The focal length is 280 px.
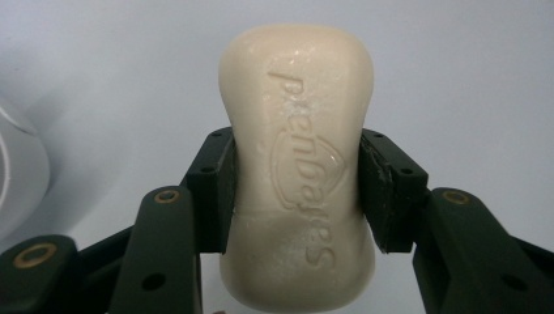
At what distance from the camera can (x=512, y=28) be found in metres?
0.214

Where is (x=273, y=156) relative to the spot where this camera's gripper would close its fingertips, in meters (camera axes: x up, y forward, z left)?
(-0.004, -0.032, 0.006)

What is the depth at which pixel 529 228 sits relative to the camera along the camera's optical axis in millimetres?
196

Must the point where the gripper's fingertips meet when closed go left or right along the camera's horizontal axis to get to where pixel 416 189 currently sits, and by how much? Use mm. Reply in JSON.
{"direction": "right", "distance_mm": 30}

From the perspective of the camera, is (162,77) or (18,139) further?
(162,77)

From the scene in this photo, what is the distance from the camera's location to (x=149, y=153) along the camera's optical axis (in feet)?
0.600

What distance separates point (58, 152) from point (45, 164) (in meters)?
0.032

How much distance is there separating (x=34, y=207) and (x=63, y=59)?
0.326 ft

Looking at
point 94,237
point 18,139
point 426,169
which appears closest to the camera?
point 18,139

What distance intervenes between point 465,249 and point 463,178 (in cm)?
17.1

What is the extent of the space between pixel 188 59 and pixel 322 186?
157 mm

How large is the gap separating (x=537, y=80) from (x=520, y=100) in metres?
0.022

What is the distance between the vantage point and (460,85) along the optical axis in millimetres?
206

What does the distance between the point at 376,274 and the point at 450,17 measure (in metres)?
0.194

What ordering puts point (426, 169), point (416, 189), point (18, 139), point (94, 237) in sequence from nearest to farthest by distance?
point (416, 189), point (18, 139), point (94, 237), point (426, 169)

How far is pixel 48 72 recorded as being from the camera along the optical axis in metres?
0.185

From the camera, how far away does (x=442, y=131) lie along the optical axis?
0.201 metres

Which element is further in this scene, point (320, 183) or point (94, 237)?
point (94, 237)

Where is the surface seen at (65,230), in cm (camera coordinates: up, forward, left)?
(-4.5, 17.3, 13.0)

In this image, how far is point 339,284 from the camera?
0.076 metres

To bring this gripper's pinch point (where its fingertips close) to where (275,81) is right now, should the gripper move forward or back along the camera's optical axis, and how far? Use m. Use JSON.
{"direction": "back", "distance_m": 0.035}

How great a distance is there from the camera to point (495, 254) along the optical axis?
0.175 ft

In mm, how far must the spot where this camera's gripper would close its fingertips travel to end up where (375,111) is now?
115

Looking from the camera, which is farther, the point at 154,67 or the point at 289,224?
the point at 154,67

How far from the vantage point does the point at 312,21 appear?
8.01 inches

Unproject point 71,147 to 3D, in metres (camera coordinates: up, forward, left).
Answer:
(0.006, 0.179, 0.131)

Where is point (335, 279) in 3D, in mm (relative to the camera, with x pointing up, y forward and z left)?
(-32, 75, -15)
